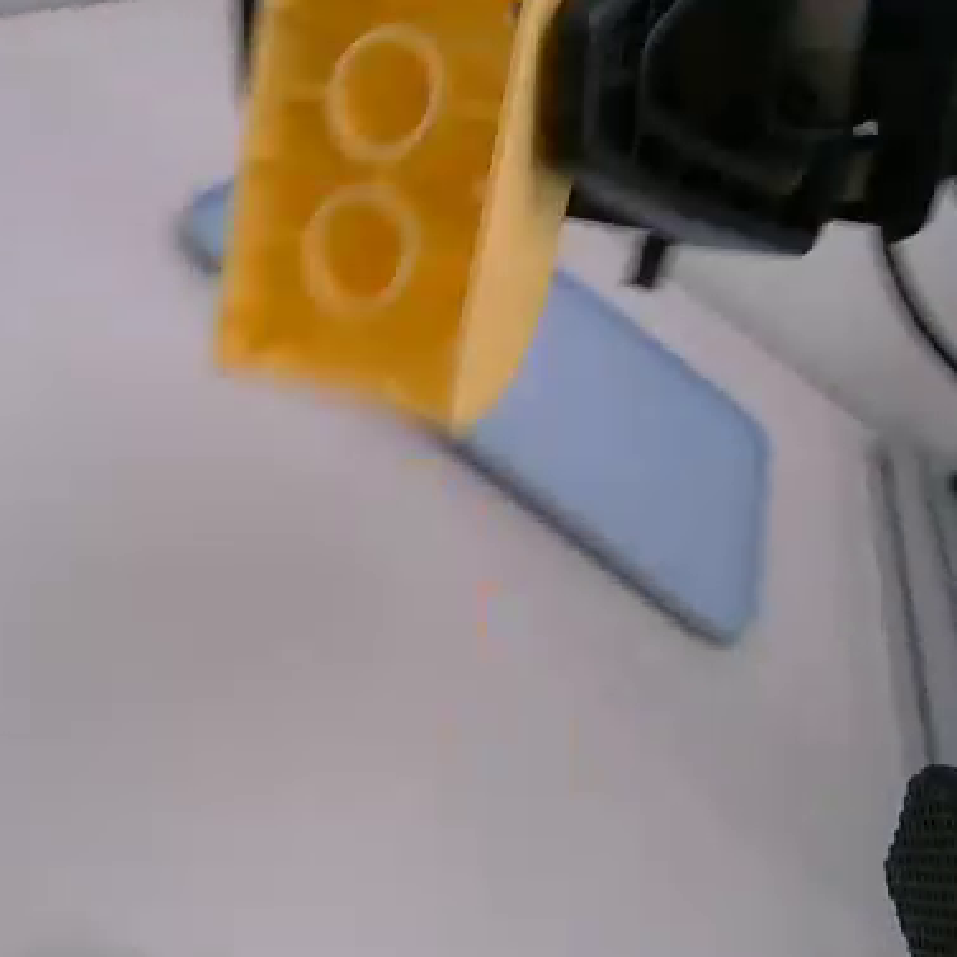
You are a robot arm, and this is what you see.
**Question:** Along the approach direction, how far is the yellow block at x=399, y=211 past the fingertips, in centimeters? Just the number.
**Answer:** 1.4

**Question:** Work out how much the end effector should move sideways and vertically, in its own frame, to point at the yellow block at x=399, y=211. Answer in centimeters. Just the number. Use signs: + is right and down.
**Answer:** [-0.2, -5.5]

